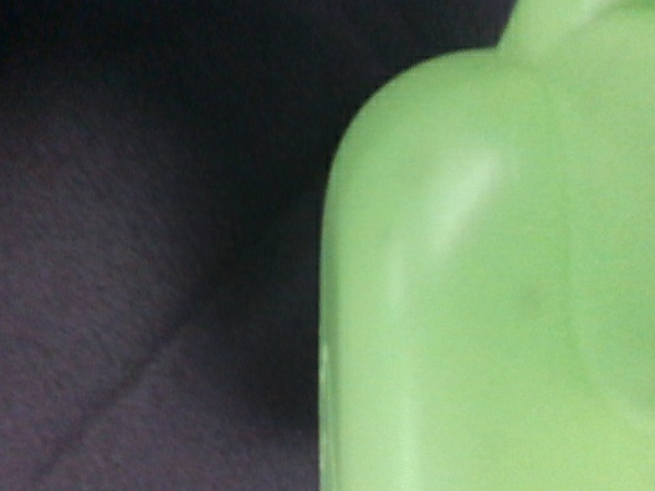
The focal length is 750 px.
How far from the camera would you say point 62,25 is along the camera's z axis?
21.2cm

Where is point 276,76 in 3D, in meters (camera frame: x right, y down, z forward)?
(-0.014, -0.047, 0.210)

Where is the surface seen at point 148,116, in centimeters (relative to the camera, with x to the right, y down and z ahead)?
(-5.0, -3.6, 21.1)

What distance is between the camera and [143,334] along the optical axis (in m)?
0.210

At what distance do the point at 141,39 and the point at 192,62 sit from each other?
1.5 centimetres

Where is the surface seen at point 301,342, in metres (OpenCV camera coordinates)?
(-0.007, 0.027, 0.209)

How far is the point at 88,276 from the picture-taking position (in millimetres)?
210

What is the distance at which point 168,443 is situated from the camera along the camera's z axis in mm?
209

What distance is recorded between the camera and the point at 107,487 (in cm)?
20.9

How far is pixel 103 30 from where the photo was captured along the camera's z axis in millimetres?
211

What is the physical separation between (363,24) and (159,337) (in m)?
0.103

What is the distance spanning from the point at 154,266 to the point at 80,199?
0.028 metres

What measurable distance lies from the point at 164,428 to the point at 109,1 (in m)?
0.119

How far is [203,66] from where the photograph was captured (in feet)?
0.692

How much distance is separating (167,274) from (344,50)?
0.079m

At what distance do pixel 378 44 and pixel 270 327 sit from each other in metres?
0.084

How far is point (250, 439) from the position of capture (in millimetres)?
209

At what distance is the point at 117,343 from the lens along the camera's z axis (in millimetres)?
210
